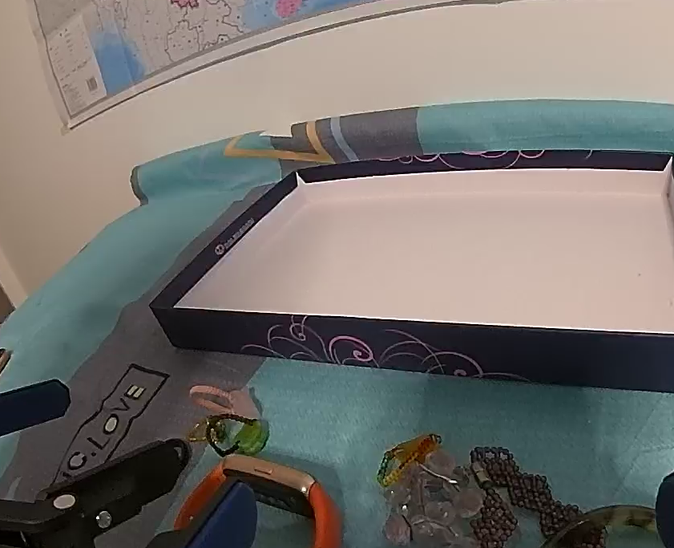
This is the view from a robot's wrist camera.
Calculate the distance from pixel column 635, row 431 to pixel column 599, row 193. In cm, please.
19.7 cm
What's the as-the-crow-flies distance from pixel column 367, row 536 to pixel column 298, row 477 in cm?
3.2 cm
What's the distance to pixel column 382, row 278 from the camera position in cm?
28.8 cm
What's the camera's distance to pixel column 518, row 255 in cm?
26.5 cm
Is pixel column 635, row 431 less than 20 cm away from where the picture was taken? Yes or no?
Yes
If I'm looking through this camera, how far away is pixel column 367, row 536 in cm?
15.6 cm
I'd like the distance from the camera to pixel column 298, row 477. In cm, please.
16.1 cm
